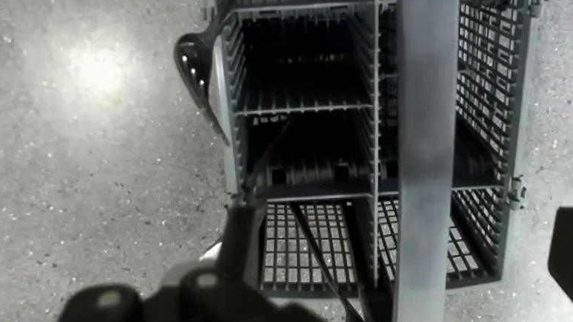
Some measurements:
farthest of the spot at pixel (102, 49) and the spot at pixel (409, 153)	the spot at pixel (102, 49)
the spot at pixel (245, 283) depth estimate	0.117 m
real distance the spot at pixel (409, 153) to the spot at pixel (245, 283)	0.070 m
